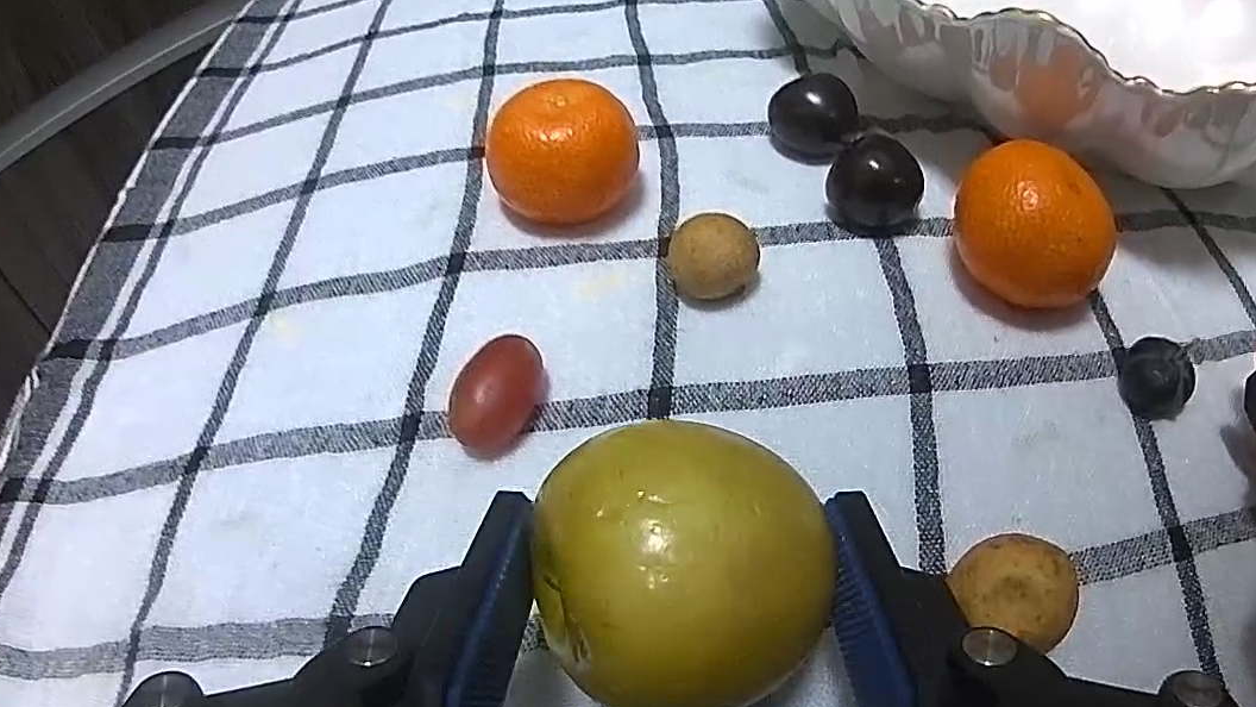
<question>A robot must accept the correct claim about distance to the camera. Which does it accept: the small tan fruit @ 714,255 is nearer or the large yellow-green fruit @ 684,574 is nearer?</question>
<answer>the large yellow-green fruit is nearer</answer>
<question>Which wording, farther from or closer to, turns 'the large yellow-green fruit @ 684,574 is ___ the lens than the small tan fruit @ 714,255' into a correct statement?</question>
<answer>closer to</answer>
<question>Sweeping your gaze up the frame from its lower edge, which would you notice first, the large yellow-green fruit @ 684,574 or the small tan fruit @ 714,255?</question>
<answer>the large yellow-green fruit</answer>
